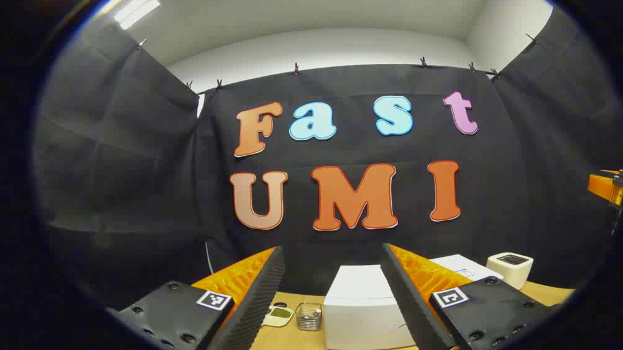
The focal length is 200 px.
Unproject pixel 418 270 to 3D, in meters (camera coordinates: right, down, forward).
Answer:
(0.067, 0.072, 0.102)

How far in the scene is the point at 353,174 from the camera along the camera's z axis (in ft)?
2.762

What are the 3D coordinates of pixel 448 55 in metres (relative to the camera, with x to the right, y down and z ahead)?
(1.331, -1.322, 1.257)

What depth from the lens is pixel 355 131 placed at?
35.01 inches

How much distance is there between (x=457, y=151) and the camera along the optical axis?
726 mm

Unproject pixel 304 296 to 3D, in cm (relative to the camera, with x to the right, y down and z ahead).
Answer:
(-4.7, 66.3, 78.9)

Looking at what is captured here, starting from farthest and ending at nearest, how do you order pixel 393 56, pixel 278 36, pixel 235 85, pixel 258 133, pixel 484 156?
pixel 278 36 > pixel 393 56 > pixel 235 85 > pixel 258 133 > pixel 484 156

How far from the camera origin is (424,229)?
2.317 feet

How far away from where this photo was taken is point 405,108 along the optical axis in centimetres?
85.2

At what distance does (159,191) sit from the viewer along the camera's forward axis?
720 millimetres

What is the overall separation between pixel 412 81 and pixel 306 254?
45.78 inches

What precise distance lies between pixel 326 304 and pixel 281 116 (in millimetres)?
955

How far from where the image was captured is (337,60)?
5.064 feet

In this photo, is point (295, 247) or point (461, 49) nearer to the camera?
point (295, 247)

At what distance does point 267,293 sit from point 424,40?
8.010ft

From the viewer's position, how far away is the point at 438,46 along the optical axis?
51.68 inches

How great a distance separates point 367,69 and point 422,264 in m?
1.205

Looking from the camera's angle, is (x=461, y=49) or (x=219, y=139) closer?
(x=219, y=139)

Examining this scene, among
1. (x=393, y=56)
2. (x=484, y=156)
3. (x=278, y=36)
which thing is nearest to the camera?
(x=484, y=156)

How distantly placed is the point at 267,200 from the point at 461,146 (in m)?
0.962

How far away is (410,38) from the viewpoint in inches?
55.95

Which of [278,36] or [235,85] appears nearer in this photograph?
[235,85]

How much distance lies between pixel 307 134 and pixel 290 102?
265 mm
